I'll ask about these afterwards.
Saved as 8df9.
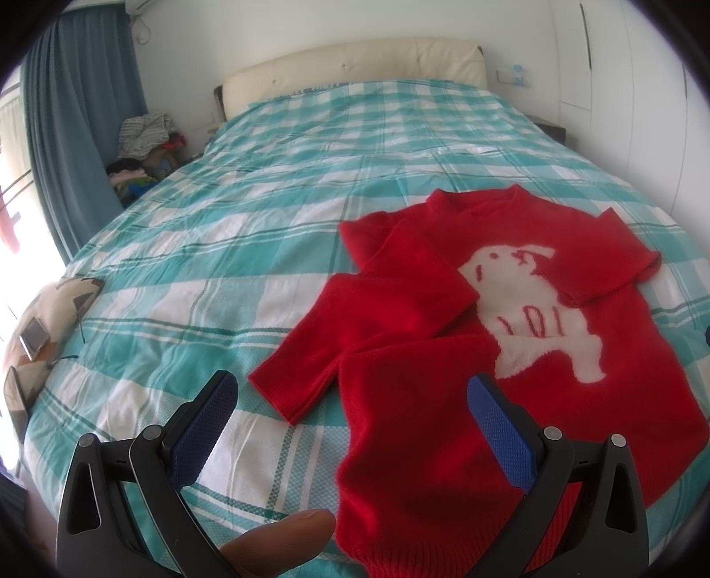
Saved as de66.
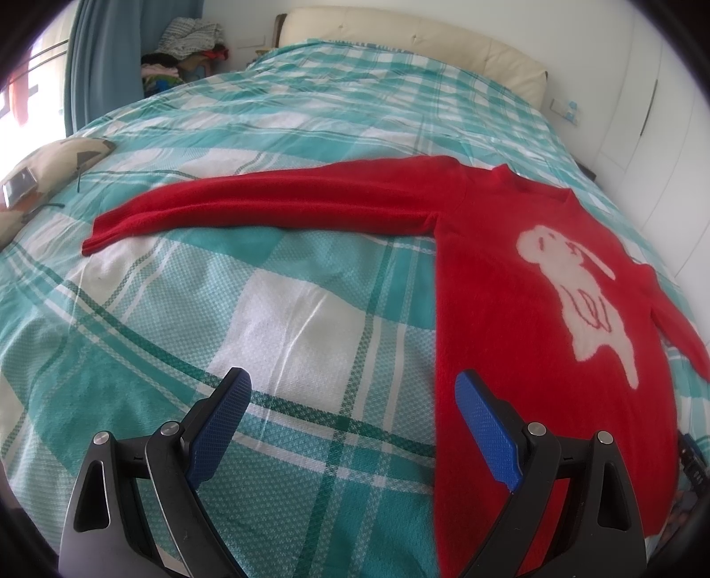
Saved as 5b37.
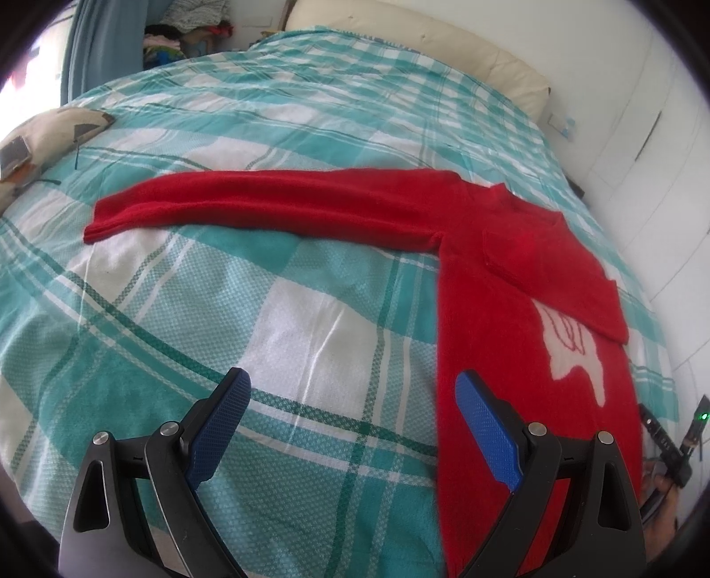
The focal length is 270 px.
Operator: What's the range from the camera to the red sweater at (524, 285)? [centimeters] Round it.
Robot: 24
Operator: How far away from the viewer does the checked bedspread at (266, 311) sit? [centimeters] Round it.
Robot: 16
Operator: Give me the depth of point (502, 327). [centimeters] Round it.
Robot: 20
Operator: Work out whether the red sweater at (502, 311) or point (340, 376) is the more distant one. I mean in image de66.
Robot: red sweater at (502, 311)
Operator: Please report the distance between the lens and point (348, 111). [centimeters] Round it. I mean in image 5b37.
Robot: 42
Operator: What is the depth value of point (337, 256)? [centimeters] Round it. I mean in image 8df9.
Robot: 32
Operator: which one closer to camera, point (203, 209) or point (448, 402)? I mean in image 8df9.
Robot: point (448, 402)
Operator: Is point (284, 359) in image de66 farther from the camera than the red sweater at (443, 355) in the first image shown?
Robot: no
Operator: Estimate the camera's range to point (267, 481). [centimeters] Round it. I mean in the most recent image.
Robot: 10
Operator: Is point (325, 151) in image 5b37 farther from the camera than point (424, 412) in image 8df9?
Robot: yes
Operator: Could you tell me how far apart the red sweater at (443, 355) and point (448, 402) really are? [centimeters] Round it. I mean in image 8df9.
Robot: 3
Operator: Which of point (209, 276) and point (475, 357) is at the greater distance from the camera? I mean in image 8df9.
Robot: point (209, 276)
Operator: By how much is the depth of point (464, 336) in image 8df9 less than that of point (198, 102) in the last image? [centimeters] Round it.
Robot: 15
